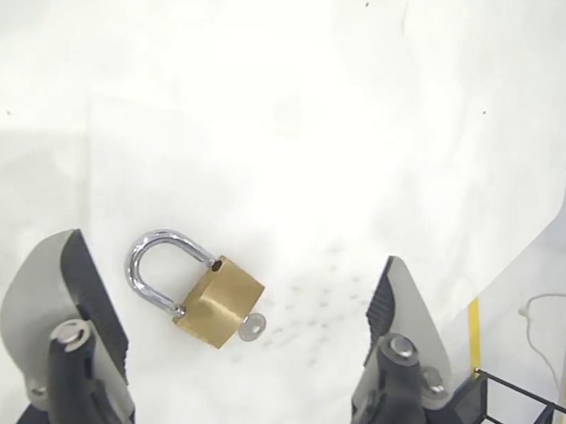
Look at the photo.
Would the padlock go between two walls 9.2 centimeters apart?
Yep.
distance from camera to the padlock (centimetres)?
~17.5 centimeters.
